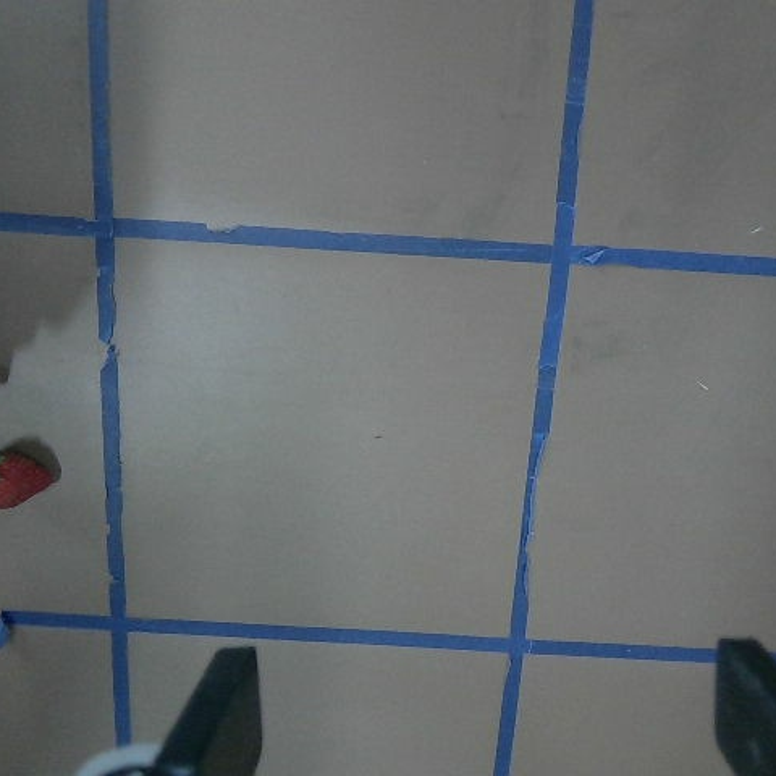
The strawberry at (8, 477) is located 338 mm from the end effector's fingertips.
